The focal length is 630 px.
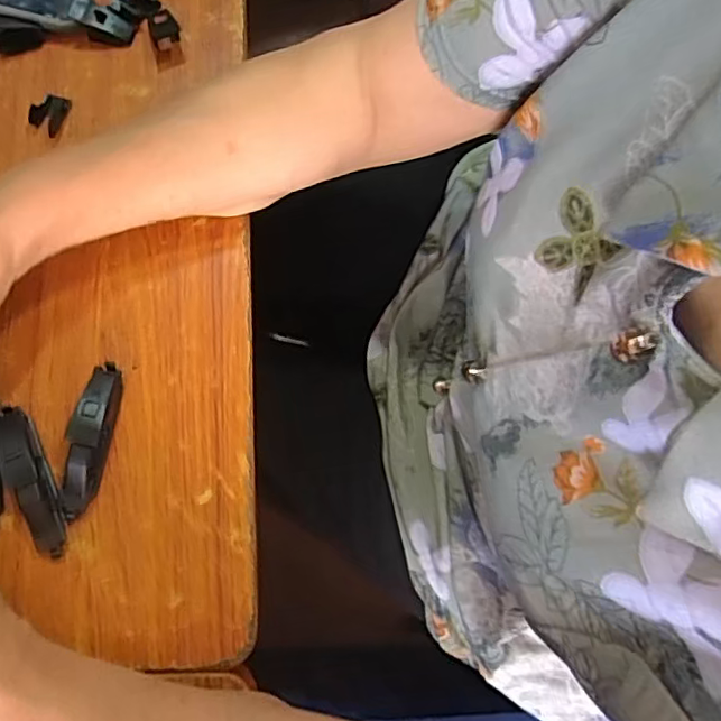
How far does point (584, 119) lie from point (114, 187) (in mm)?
214

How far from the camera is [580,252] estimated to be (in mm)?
271

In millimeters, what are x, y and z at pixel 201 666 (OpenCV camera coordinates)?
(-81, 151, 314)

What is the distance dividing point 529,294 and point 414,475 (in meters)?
0.158

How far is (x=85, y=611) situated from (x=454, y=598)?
0.212 meters

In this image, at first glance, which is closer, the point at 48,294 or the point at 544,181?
the point at 544,181

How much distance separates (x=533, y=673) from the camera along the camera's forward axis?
396mm

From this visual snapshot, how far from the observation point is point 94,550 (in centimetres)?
31.5

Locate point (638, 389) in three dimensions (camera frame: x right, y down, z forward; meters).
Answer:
(0.091, 0.009, 0.238)

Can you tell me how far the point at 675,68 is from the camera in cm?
22.2

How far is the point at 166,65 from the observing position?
0.387 meters

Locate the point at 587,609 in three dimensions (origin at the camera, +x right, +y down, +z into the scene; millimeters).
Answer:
(85, 97, 277)

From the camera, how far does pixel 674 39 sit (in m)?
0.220

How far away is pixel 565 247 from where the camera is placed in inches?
10.90

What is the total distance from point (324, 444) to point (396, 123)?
9.24 inches

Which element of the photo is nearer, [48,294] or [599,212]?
[599,212]

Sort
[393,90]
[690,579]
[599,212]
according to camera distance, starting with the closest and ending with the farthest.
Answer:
[690,579]
[599,212]
[393,90]

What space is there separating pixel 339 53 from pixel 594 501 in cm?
24.4

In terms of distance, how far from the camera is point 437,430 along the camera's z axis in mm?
419

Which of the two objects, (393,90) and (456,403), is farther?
(456,403)

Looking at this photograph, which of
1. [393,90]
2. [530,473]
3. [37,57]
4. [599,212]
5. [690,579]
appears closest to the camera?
[690,579]

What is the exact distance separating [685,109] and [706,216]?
0.041 m

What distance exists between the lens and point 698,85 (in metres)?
0.216
